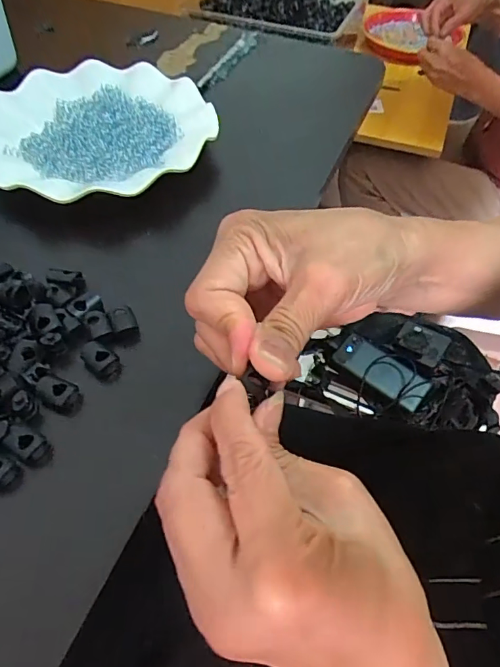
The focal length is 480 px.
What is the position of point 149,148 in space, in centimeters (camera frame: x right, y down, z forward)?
(-7.8, -14.3, 37.9)

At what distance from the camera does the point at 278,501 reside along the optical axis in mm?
152

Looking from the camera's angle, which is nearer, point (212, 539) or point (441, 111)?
point (212, 539)

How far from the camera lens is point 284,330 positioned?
20.5 centimetres

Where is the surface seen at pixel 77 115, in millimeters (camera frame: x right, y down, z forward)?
(-145, -183, 413)

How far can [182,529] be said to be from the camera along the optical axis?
0.157m

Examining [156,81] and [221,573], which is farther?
[156,81]

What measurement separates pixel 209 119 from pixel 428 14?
67.5 centimetres

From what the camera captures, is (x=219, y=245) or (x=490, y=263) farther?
(x=490, y=263)

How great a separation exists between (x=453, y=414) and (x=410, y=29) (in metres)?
0.861

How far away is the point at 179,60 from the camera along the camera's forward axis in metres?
0.504

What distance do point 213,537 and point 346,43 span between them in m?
1.020

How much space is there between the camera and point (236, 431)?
0.557 ft

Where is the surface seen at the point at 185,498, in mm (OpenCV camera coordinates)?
(-22, 56, 163)

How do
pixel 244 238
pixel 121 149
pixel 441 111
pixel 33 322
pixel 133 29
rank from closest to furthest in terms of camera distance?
pixel 244 238, pixel 33 322, pixel 121 149, pixel 133 29, pixel 441 111

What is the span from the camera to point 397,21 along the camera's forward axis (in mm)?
1059

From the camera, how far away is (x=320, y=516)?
0.171 m

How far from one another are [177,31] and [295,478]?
52.5 cm

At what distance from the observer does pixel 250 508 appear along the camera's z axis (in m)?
0.150

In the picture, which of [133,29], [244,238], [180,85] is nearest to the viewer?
[244,238]

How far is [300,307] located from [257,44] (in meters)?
0.430

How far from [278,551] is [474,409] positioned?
2.151 feet

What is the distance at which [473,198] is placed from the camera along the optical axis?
86.9 centimetres
